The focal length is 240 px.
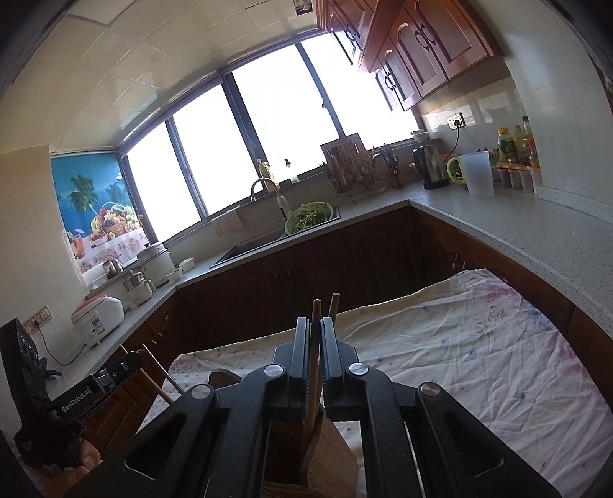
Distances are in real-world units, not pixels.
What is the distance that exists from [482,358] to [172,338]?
4.612 ft

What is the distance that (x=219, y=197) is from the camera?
1.863m

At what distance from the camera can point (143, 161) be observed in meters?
1.744

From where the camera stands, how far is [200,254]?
1.824m

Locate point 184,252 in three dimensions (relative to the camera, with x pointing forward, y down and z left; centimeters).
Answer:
(184.9, -9.0, 110.3)

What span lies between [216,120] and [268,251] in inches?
53.68

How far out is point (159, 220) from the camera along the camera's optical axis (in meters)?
1.953

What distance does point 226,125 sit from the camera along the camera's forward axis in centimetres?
163.6

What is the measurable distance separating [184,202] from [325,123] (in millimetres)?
1399

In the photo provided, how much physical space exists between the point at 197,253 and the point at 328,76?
1.812 metres

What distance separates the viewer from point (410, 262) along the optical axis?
1.143m

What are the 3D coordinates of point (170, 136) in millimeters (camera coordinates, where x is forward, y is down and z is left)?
(1647, -1159, 1287)

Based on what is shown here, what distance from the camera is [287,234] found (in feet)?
4.463

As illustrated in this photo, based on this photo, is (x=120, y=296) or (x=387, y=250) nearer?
(x=387, y=250)

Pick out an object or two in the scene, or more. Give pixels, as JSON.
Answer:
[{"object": "grey counter", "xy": [536, 229]}, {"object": "rice cooker", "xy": [97, 313]}]

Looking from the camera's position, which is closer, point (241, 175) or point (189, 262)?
point (189, 262)

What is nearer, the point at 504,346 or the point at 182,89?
the point at 504,346

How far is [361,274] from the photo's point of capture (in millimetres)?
1192
